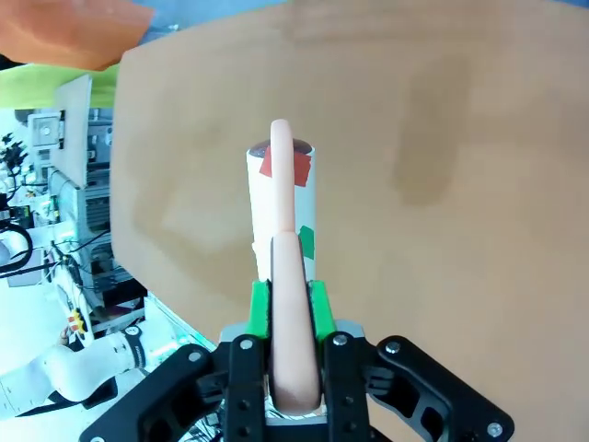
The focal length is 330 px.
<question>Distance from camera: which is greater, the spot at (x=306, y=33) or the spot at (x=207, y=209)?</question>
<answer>the spot at (x=207, y=209)</answer>
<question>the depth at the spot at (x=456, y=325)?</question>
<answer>323 millimeters</answer>
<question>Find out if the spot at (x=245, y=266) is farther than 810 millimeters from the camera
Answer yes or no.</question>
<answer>no</answer>
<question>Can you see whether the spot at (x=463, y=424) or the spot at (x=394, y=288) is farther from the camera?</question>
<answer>the spot at (x=394, y=288)</answer>
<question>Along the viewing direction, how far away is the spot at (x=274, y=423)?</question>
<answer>84 millimeters</answer>
